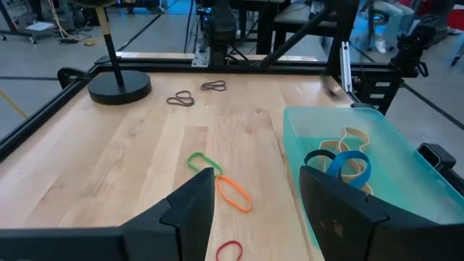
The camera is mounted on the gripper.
[request] How far must the end effector move forward until its tips are level with the bin at (377, 156), in millimeters?
[reply] 290
[request] sideways move needed to align with the bin at (377, 156), in millimeters? Positive means right.
[reply] +250
